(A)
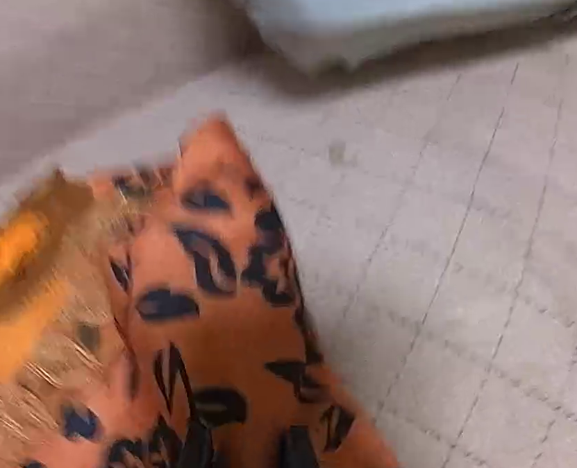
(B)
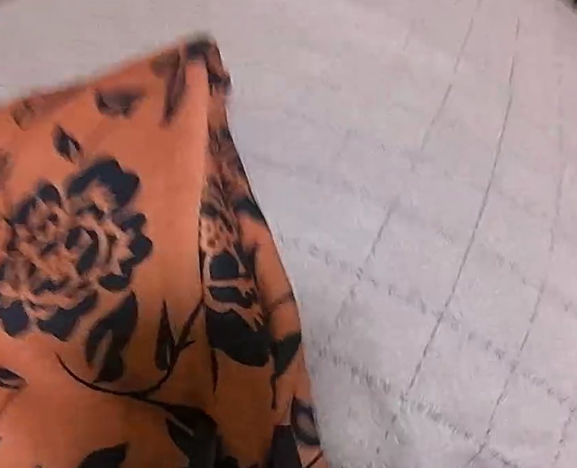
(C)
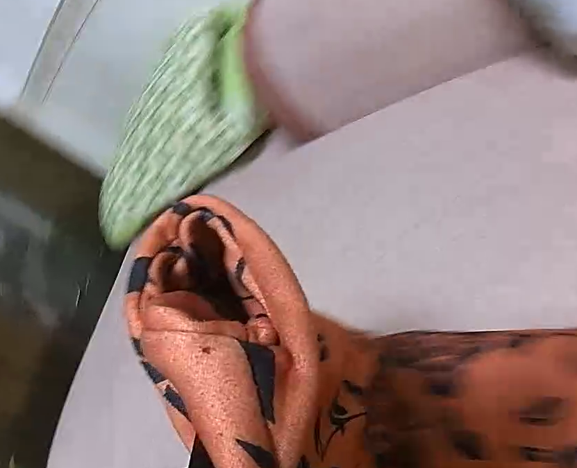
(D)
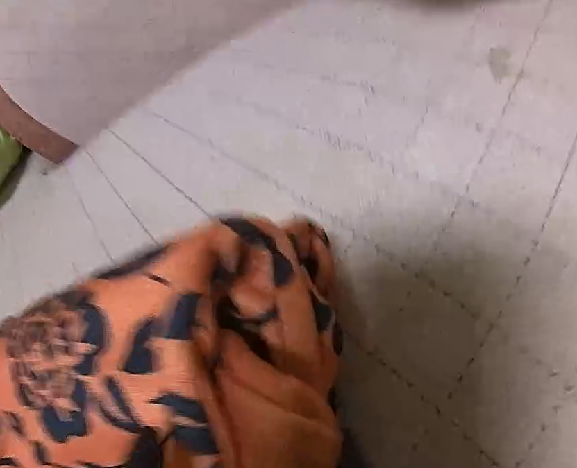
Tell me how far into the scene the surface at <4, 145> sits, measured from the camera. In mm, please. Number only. 471
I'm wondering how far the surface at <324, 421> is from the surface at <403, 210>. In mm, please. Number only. 95
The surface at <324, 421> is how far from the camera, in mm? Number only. 100
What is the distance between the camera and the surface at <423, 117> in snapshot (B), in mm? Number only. 206
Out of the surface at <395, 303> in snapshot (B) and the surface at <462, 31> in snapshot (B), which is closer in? surface at <395, 303> in snapshot (B)
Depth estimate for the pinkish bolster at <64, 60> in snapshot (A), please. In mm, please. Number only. 319
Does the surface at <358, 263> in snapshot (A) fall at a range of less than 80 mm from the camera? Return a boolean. false
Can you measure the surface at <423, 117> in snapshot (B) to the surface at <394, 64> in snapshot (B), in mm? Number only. 45
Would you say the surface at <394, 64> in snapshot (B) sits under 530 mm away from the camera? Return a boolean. true
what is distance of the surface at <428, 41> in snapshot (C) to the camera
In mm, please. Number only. 521
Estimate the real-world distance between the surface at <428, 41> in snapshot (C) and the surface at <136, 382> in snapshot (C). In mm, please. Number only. 701
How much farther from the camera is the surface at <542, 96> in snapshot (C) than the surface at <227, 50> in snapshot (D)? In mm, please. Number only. 80
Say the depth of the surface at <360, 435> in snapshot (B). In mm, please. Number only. 140
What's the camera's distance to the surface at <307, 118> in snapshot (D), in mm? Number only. 222
